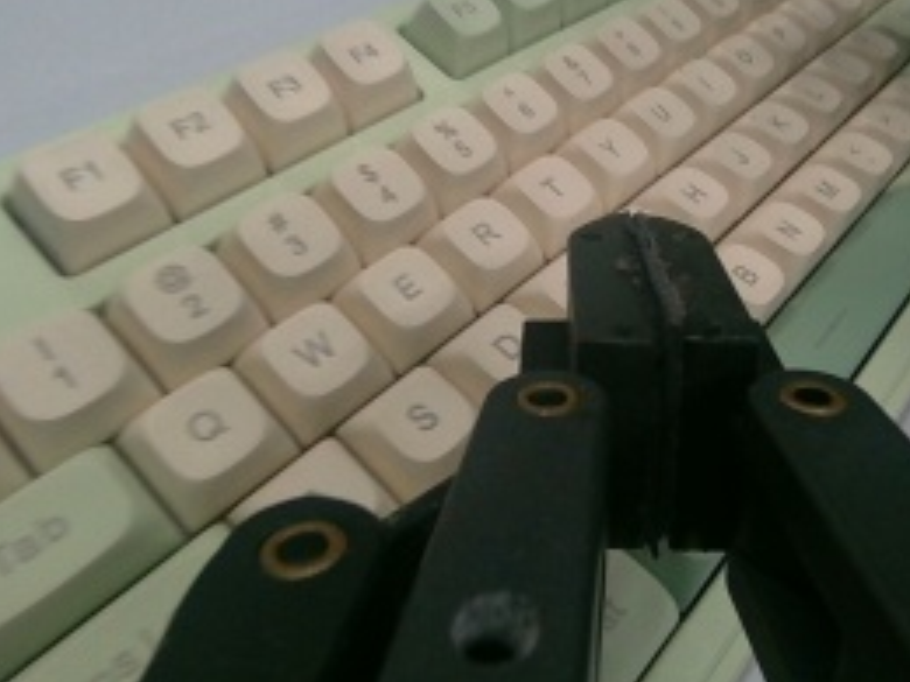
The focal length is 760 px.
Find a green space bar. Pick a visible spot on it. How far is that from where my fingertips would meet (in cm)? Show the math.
Where the fingertips would meet: pixel (621, 313), depth ≈ 11.2 cm
Green space bar: pixel (827, 330), depth ≈ 14.0 cm
Ahead = object depth - fingertip depth = 14.0 - 11.2 = 2.8 cm
Right of the fingertips ≈ 4.1 cm
Down from the fingertips ≈ 0.5 cm
Distance = √(ahead² + right² + down²) = √(2.8² + 4.1² + 0.5²) = 5.0 cm
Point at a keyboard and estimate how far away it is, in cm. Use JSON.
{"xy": [222, 344], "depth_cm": 11.0}
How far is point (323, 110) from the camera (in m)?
0.137
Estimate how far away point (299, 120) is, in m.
0.134
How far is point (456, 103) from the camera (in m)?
0.157
